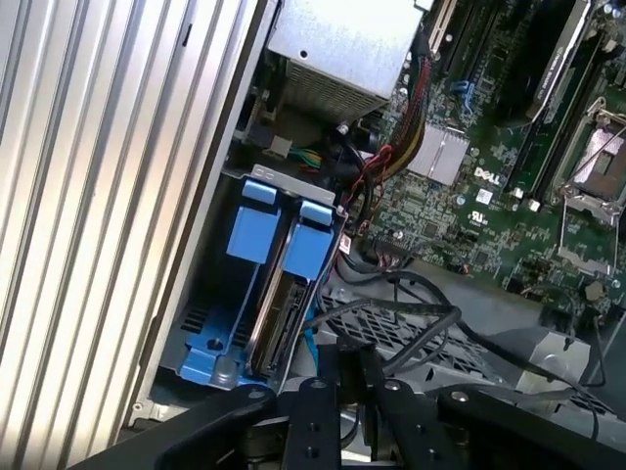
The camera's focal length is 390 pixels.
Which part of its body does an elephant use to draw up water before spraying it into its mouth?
An elephant uses its trunk to draw up water.
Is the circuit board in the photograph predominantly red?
No, it is green.
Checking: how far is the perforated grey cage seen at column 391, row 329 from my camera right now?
0.335 metres
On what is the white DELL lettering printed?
On the green circuit board.
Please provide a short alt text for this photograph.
A robot gripper is positioned over the open interior of a computer, beside a ridged metal surface.
